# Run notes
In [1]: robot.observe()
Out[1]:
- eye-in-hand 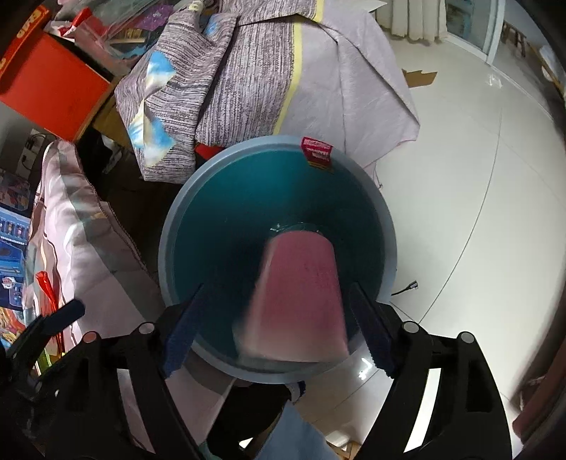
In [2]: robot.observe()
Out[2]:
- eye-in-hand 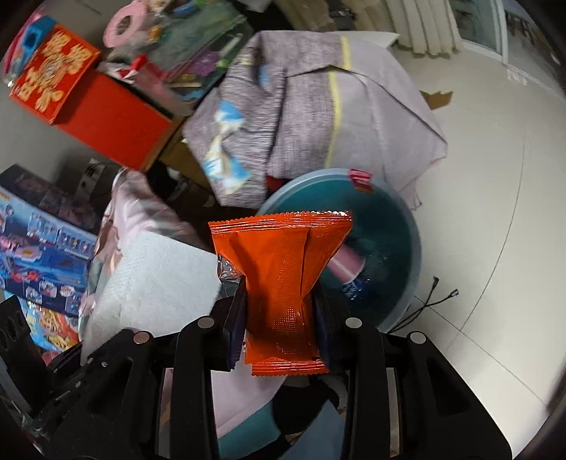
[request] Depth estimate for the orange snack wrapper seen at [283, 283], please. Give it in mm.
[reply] 97 millimeters.
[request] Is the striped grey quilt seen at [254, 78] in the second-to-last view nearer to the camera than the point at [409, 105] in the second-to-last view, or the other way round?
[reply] The striped grey quilt seen at [254, 78] in the second-to-last view.
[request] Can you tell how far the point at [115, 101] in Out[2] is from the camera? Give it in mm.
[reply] 417 millimeters.
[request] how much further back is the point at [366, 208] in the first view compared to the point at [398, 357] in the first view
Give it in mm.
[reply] 125 millimeters.
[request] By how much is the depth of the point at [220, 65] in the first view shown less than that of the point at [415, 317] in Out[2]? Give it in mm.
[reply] 289 millimeters.
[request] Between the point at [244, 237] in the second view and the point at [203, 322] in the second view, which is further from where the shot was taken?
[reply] The point at [244, 237] in the second view.
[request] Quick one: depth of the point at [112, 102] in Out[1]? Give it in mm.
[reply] 348 millimeters.
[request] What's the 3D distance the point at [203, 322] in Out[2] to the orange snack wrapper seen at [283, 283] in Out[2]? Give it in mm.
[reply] 40 millimeters.
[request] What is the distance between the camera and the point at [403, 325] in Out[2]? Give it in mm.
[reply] 498 millimeters.
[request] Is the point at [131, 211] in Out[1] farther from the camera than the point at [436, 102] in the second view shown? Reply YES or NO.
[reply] YES.
